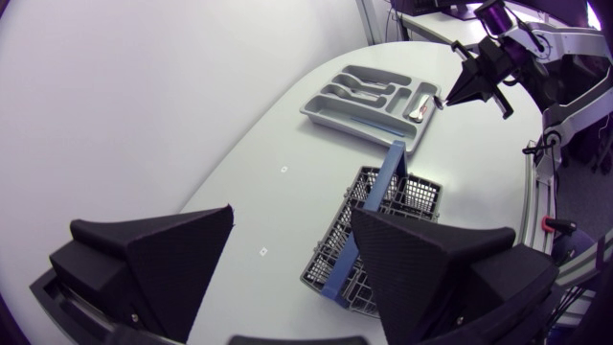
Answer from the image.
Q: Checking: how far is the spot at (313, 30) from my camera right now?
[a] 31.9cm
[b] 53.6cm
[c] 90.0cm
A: c
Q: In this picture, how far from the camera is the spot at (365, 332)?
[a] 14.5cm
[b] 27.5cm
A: b
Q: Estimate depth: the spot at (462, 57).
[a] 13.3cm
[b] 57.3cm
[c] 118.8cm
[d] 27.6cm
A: d
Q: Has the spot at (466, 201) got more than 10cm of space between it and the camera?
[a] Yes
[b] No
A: a
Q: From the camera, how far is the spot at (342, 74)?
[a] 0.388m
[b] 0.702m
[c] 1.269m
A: b
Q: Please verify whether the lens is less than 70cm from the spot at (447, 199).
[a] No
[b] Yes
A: b
